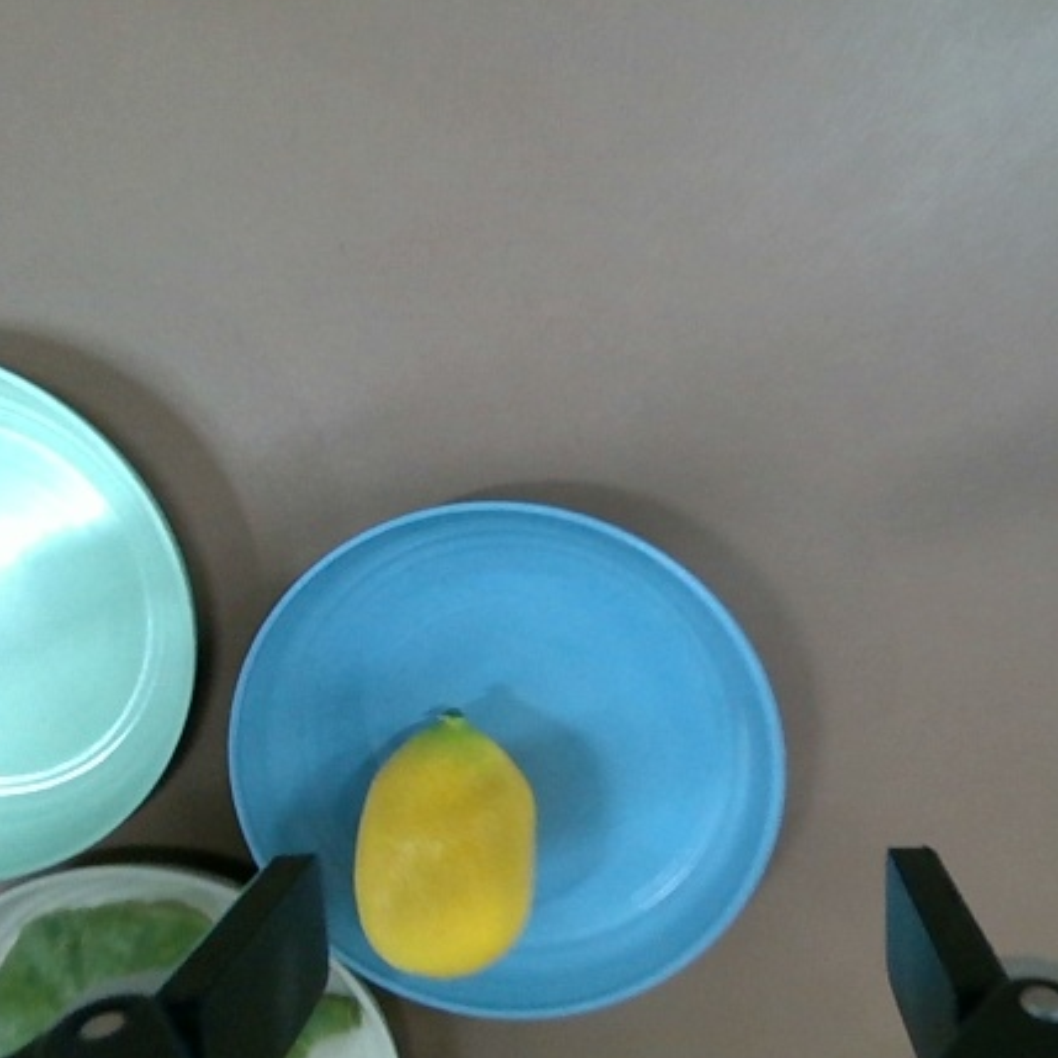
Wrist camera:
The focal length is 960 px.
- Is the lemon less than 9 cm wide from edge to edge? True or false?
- true
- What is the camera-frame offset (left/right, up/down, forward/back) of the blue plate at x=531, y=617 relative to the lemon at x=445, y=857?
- right 2 cm / up 7 cm / forward 5 cm
